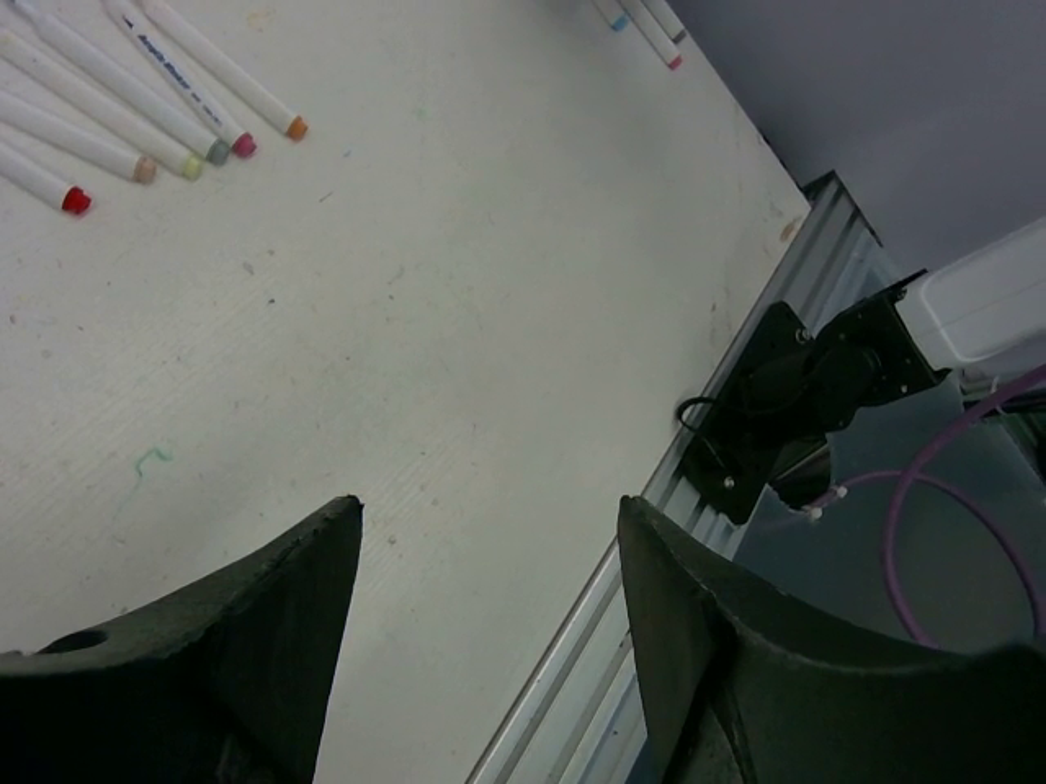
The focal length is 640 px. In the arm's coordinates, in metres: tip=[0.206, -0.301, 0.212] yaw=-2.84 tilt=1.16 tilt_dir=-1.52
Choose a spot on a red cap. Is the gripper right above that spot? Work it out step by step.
Red cap: at (74, 203)
Where the gripper would land: (310, 532)
Gap right in the image ≈ -0.119 m
Gap up in the image ≈ 0.144 m
Image right, in the arm's axes = (cos(yaw), sin(yaw)) = (cos(-2.84), sin(-2.84)) = (-0.955, -0.297)
Image up, in the arm's axes = (-sin(yaw), cos(yaw)) = (0.297, -0.955)
Move = gap right * image right + gap up * image up = -0.119 * (-0.955, -0.297) + 0.144 * (0.297, -0.955) = (0.156, -0.102) m
Target = tip + move = (0.206, -0.301) + (0.156, -0.102) = (0.362, -0.403) m
Length of the move = sqrt(0.156^2 + (-0.102)^2) = 0.186 m
Lined up (within 0.02 m)? 0.186 >= 0.02, so no
